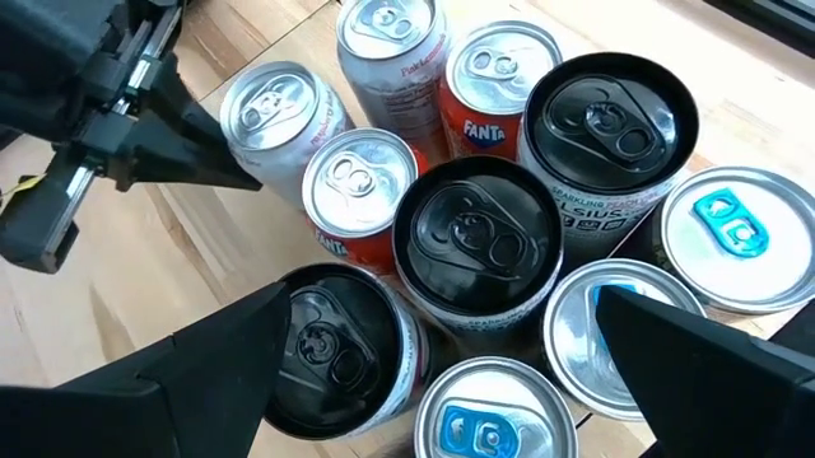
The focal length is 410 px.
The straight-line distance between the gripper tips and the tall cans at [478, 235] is 3.1 centimetres.
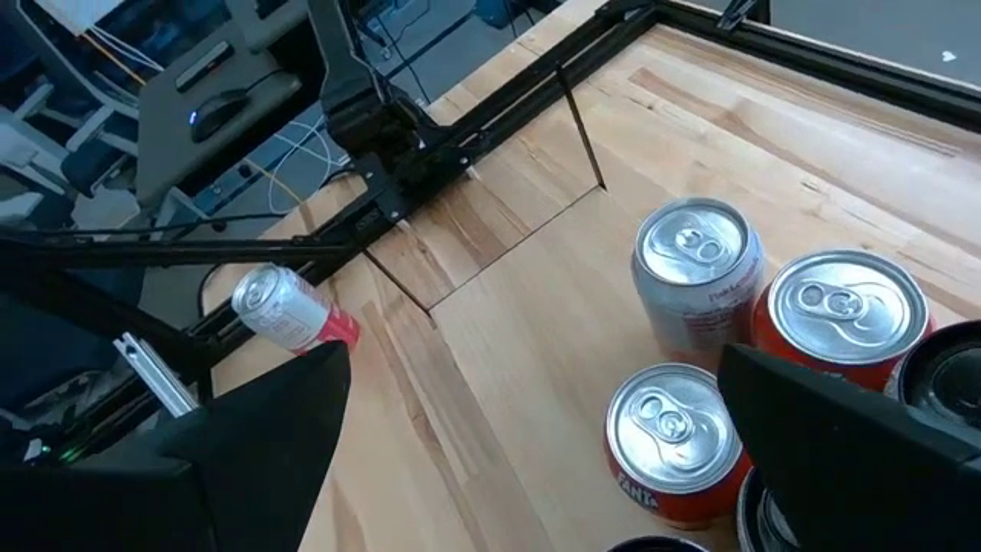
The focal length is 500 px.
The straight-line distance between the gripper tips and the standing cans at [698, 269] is 16.0 centimetres.
